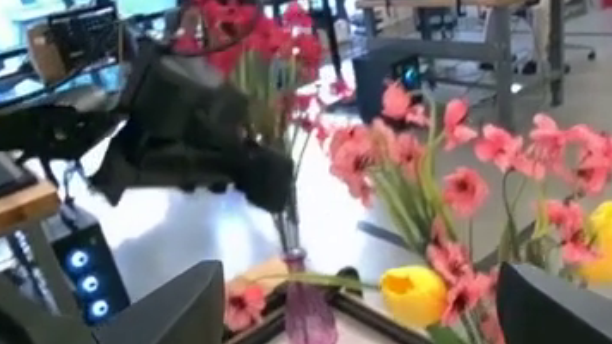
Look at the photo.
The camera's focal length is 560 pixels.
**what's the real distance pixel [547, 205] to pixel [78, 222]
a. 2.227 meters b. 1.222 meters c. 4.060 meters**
a

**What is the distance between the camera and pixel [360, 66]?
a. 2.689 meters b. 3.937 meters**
b

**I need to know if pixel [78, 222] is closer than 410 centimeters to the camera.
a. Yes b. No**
a

